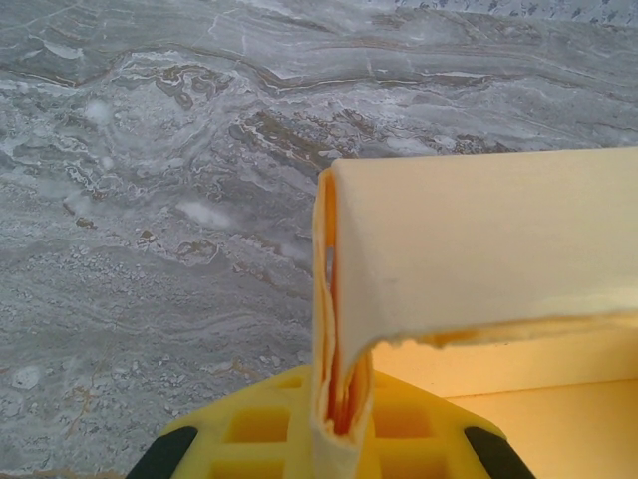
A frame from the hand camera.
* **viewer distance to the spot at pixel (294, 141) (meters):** 0.274
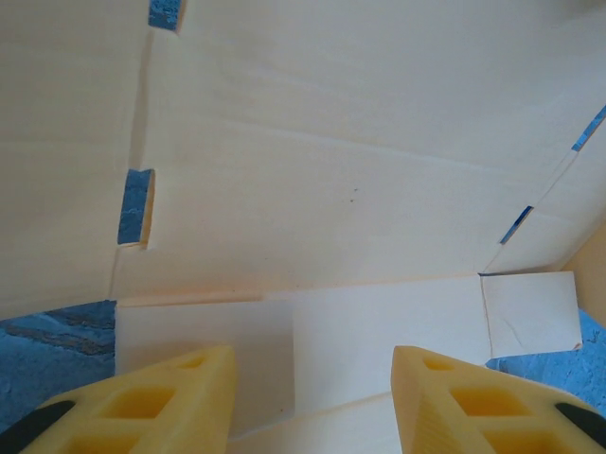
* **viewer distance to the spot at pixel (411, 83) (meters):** 0.086
